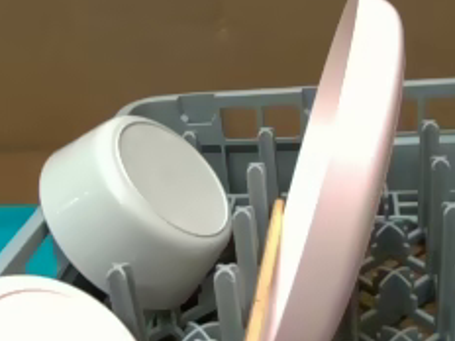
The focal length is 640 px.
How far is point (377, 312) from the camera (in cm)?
36.1
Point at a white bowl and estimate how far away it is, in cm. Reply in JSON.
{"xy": [132, 194], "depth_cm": 32.7}
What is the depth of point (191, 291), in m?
0.359
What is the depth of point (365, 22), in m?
0.230
